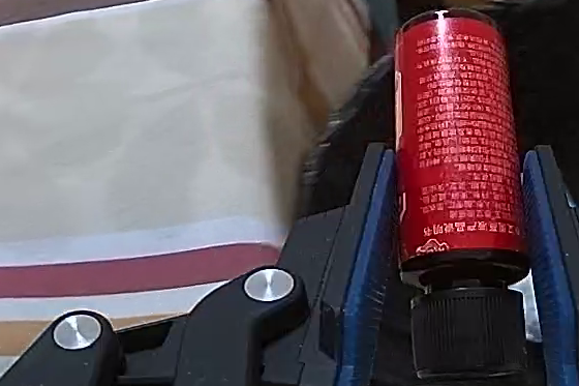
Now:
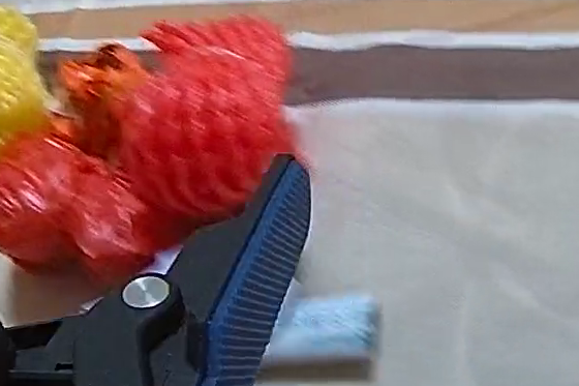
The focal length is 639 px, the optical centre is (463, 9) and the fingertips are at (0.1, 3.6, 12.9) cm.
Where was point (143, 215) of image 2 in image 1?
out of view
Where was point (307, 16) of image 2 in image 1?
out of view
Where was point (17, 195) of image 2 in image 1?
out of view
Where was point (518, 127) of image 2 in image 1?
[45, 34]
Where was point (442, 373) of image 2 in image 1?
out of view
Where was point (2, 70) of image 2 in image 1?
out of view
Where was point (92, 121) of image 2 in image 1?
out of view
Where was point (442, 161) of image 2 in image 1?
out of view
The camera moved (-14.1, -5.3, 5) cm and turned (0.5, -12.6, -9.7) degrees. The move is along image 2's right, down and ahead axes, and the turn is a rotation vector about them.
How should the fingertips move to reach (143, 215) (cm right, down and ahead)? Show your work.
Same point in image 1: out of view, so can't triangulate
Depth ≈ 15.5 cm
Right of the camera ≈ -8.9 cm
Down from the camera ≈ 5.7 cm
Offset = (right, down, depth) − fingertips = (-8.9, 5.7, 15.5) − (0.1, 3.6, 12.9) = (-9.0, 2.1, 2.6) cm
Between the fingers? no
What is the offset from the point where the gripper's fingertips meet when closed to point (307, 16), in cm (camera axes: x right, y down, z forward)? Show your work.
Same point in image 1: out of view, so can't triangulate
Depth ≈ 26.1 cm
Right of the camera = (x − centre x) × depth / focal length = (307 − 463) × 26.1 / 639 = -6.4 cm
Down from the camera = (y − centre y) × depth / focal length = (16 − 9) × 26.1 / 639 = 0.3 cm
Offset = (right, down, depth) − fingertips = (-6.4, 0.3, 26.1) − (0.1, 3.6, 12.9) = (-6.5, -3.3, 13.2) cm
Between the fingers? no
